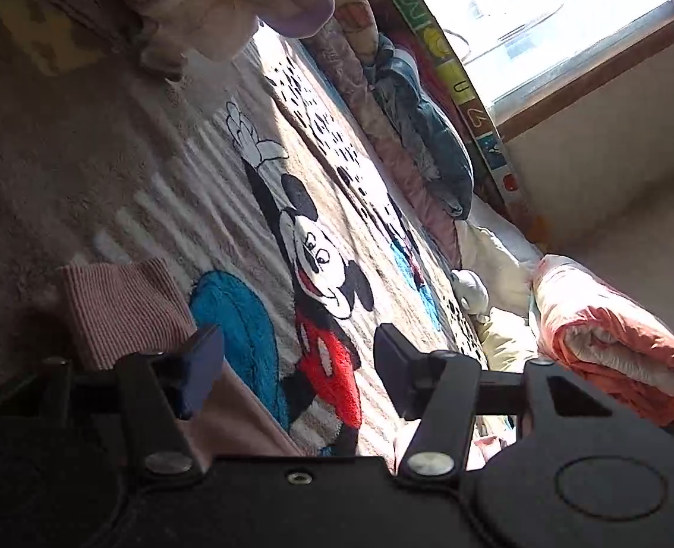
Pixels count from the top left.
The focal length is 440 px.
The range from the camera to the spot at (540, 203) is 75.2 inches.
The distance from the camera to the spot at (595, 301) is 42.2 inches.
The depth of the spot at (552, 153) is 69.5 inches.
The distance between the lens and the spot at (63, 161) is 6.5 inches.
